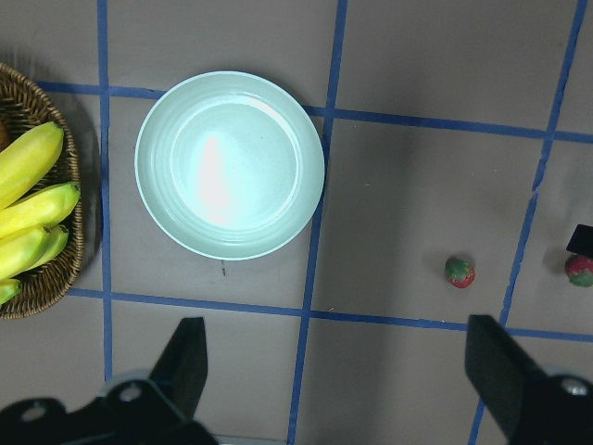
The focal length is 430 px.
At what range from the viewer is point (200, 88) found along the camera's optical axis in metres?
0.432

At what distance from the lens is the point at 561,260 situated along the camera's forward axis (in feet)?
1.640

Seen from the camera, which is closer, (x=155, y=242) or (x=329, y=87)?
(x=329, y=87)

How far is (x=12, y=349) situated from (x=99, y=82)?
1.135 ft

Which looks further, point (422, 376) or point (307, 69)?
point (422, 376)

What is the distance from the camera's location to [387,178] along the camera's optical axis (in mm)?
473

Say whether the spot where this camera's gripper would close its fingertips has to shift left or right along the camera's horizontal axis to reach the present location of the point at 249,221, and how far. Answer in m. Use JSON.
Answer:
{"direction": "left", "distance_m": 0.071}

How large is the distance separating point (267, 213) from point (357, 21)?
8.52 inches

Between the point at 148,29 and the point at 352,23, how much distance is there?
0.668 ft

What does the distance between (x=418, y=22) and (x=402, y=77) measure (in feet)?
0.176

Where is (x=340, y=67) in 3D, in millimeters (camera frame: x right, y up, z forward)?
(37, 157, 442)

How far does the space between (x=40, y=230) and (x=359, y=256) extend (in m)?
0.329

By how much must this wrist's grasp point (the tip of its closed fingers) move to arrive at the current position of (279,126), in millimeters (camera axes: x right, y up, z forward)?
(-37, 137, 290)

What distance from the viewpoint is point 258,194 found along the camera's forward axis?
47.0 cm

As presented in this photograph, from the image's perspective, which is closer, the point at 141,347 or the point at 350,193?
the point at 350,193

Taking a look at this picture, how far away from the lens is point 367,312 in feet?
1.694

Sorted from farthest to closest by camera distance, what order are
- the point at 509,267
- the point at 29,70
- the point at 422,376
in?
the point at 422,376 > the point at 509,267 > the point at 29,70

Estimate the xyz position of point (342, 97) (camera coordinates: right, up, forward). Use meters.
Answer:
(0.040, 0.128, 0.450)

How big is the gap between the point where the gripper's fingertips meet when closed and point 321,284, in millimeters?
349

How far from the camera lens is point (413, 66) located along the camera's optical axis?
1.450 feet

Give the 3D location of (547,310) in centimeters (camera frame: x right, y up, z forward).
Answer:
(29.2, -10.7, 51.8)

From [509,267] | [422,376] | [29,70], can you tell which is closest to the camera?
[29,70]

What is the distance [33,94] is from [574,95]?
54.8 centimetres

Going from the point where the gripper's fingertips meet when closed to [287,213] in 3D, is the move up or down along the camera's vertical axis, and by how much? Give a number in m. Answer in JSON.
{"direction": "up", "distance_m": 0.047}

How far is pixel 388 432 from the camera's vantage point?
563 millimetres

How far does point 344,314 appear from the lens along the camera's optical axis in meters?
0.517

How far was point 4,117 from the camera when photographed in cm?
44.6
